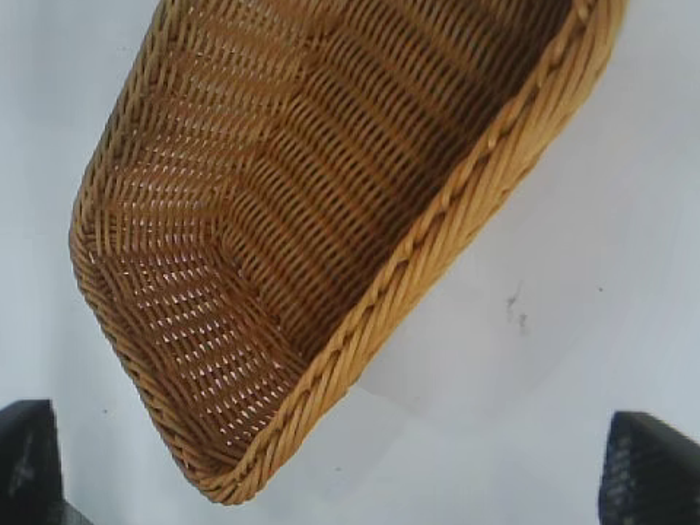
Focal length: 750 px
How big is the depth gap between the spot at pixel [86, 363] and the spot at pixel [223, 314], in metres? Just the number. 0.128
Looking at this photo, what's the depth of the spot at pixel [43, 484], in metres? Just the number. 0.113
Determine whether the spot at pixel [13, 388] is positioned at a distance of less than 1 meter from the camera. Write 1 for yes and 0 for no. 1
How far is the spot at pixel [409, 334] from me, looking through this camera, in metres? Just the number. 0.351
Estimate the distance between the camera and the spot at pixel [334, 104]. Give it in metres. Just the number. 0.372
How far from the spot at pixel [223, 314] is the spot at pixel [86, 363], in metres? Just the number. 0.180
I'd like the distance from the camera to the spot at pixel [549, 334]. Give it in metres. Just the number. 0.308
